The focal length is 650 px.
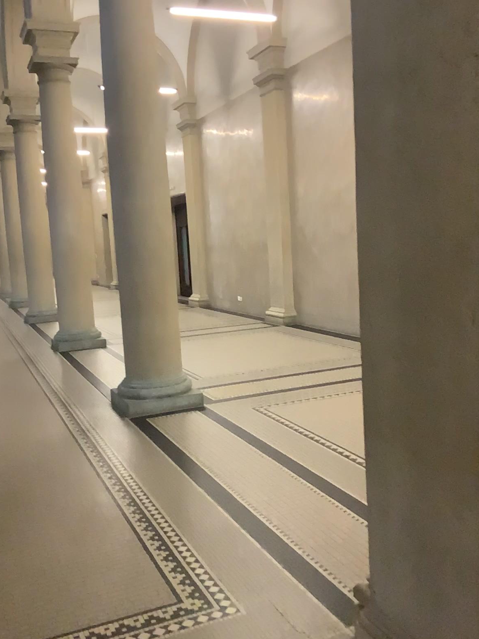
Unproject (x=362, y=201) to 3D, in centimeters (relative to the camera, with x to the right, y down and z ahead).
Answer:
(38, -37, 201)

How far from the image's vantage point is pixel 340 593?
280 centimetres

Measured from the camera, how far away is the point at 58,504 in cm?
390

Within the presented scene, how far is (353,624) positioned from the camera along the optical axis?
2.52 meters

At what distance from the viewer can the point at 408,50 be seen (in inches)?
69.0

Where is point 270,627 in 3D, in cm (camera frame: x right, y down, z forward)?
(12, 121, 257)

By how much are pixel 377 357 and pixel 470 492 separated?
0.49m

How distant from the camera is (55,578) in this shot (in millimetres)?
3048

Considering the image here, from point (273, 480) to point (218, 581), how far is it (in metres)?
1.19

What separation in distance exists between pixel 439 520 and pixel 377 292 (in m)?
0.68

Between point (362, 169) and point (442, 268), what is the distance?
455mm

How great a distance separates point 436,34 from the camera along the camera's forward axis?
5.38ft

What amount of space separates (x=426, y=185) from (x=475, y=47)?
35 cm

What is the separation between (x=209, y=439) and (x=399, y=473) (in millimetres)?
2974

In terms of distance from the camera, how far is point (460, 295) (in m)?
1.66

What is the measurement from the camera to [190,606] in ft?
9.06

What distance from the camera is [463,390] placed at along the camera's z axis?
1687 mm

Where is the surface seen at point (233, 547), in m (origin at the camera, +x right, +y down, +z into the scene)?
(-0.03, 1.13, 3.26)
